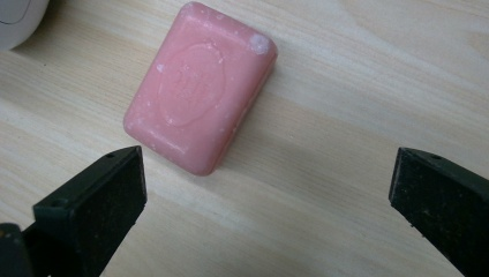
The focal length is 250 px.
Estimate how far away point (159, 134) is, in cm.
12.1
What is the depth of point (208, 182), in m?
0.148
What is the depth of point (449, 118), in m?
0.131
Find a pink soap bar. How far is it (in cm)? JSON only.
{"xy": [215, 60], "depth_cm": 11.8}
